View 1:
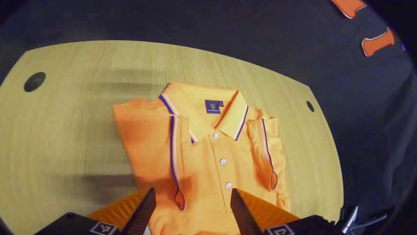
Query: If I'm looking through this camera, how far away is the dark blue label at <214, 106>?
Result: The dark blue label at <214, 106> sits about 297 millimeters away.
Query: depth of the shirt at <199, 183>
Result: About 203 millimeters.
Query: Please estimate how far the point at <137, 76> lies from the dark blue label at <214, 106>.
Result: Somewhere around 162 millimeters.
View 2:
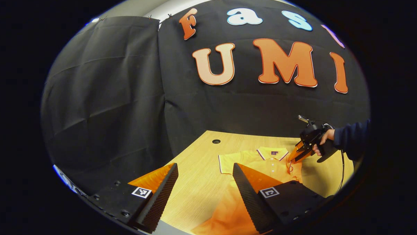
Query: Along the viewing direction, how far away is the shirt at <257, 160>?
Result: The shirt at <257, 160> sits about 483 millimeters away.
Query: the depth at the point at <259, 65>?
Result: Roughly 508 millimeters from the viewpoint.
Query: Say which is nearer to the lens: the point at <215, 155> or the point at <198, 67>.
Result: Pretty sure it's the point at <215, 155>.
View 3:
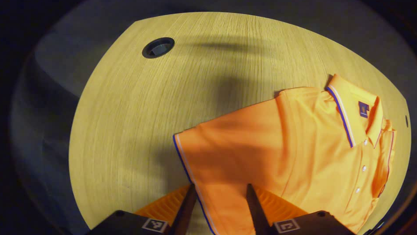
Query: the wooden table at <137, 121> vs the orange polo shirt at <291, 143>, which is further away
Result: Farther: the wooden table
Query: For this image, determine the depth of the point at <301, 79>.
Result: The camera is 154 millimeters from the point at <301, 79>.
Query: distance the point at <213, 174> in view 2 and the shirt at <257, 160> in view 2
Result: It's about 234 millimeters.
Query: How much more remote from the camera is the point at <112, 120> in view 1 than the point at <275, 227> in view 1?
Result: That's about 136 millimeters.
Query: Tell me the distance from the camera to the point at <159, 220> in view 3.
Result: That's 65 millimeters.
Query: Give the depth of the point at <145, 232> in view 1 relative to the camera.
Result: The depth is 131 millimeters.
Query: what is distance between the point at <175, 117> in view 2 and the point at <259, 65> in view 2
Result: ~742 millimeters
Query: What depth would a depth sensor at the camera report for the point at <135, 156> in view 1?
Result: It's about 185 millimeters away.
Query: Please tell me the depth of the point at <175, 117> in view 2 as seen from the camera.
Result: The point at <175, 117> in view 2 sits about 887 millimeters away.
